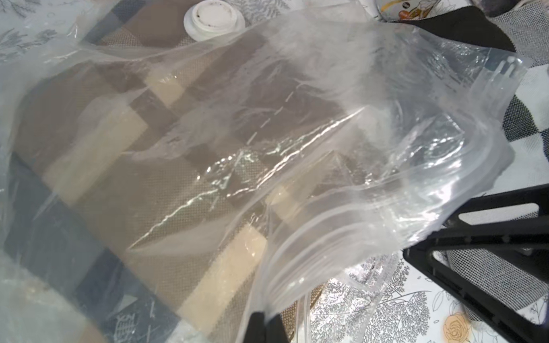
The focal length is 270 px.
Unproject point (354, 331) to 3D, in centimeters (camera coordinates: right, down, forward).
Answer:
(7.7, 14.6, 26.9)

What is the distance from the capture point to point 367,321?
0.273 meters

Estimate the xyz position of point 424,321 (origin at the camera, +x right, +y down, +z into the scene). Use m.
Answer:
(0.151, 0.142, 0.283)

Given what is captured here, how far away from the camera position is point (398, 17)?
12.74 inches

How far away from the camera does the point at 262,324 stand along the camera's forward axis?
8.5 cm

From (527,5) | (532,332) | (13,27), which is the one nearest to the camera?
(532,332)

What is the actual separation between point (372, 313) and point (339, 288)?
0.129 ft

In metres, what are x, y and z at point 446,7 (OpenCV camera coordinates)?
(0.224, -0.202, 0.368)

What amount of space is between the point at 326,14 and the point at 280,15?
5.6cm

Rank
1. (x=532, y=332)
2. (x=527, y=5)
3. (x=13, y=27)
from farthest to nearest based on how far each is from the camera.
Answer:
(x=527, y=5)
(x=13, y=27)
(x=532, y=332)

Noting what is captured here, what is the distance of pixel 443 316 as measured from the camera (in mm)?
288

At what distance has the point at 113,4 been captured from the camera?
283mm

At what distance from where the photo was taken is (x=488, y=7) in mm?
369

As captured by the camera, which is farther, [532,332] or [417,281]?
[417,281]

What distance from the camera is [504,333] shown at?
12.9 centimetres

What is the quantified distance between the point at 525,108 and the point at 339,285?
0.289 m

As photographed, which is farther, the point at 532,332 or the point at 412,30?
the point at 412,30

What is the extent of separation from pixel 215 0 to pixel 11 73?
216mm

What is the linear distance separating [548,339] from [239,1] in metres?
0.352

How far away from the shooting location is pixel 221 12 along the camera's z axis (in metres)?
0.288

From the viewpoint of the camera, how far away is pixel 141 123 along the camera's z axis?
0.237 meters

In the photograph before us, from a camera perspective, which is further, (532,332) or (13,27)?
(13,27)

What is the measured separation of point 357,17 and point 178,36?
0.210 meters
